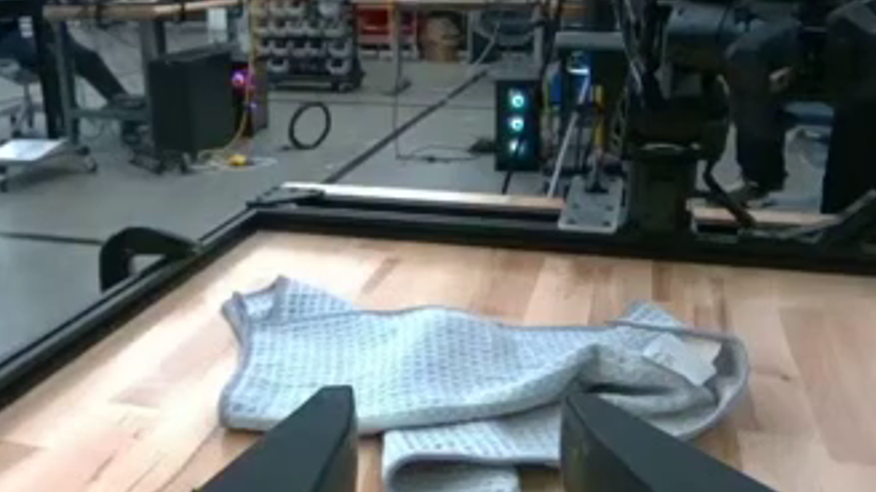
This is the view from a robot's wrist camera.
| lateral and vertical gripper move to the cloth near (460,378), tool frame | right 3.2cm / down 15.9cm |
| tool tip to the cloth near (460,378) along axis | 33.2cm |
